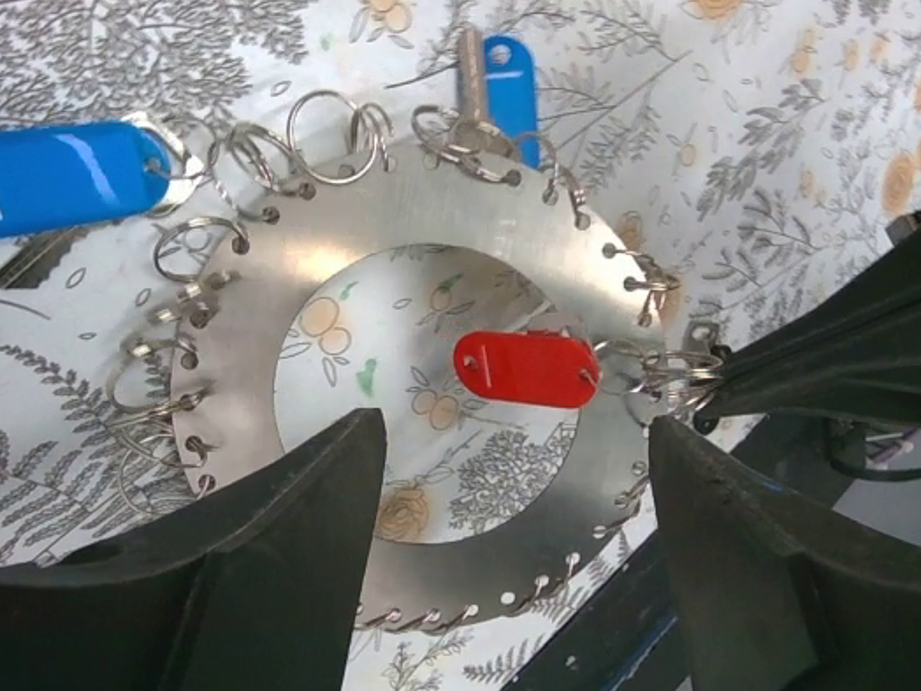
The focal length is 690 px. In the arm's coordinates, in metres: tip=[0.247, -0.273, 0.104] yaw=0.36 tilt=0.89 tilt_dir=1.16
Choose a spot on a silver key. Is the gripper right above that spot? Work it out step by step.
Silver key: pixel (470, 43)
Where the gripper would land: (335, 340)
Error right in the picture ≈ 0.047 m
Error up in the picture ≈ 0.088 m
Picture right, in the arm's axes = (cos(yaw), sin(yaw)) = (cos(0.36), sin(0.36)) = (0.936, 0.352)
Picture up, in the arm's axes = (-sin(yaw), cos(yaw)) = (-0.352, 0.936)
Move = error right × picture right + error up × picture up = 0.047 × (0.936, 0.352) + 0.088 × (-0.352, 0.936) = (0.013, 0.099) m
New position = tip + move = (0.247, -0.273) + (0.013, 0.099) = (0.260, -0.174) m
Length of the move = √(0.013² + 0.099²) = 0.100 m
Lined up (within 0.02 m)? 0.100 ≥ 0.02, so no
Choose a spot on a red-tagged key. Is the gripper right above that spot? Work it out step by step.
Red-tagged key: pixel (536, 368)
Where the gripper would land: (335, 340)
Error right in the picture ≈ 0.039 m
Error up in the picture ≈ -0.005 m
Picture right, in the arm's axes = (cos(yaw), sin(yaw)) = (cos(0.36), sin(0.36)) = (0.936, 0.352)
Picture up, in the arm's axes = (-sin(yaw), cos(yaw)) = (-0.352, 0.936)
Move = error right × picture right + error up × picture up = 0.039 × (0.936, 0.352) + (-0.005) × (-0.352, 0.936) = (0.038, 0.009) m
New position = tip + move = (0.247, -0.273) + (0.038, 0.009) = (0.285, -0.264) m
Length of the move = √(0.038² + 0.009²) = 0.039 m
Lined up (within 0.02 m)? 0.039 ≥ 0.02, so no
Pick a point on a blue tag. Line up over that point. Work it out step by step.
Blue tag: pixel (48, 178)
Where the gripper would land: (335, 340)
Error right in the picture ≈ -0.069 m
Error up in the picture ≈ 0.052 m
Picture right, in the arm's axes = (cos(yaw), sin(yaw)) = (cos(0.36), sin(0.36)) = (0.936, 0.352)
Picture up, in the arm's axes = (-sin(yaw), cos(yaw)) = (-0.352, 0.936)
Move = error right × picture right + error up × picture up = -0.069 × (0.936, 0.352) + 0.052 × (-0.352, 0.936) = (-0.083, 0.024) m
New position = tip + move = (0.247, -0.273) + (-0.083, 0.024) = (0.164, -0.249) m
Length of the move = √((-0.083)² + 0.024²) = 0.086 m
Lined up before the move (within 0.02 m)? 0.086 ≥ 0.02, so no
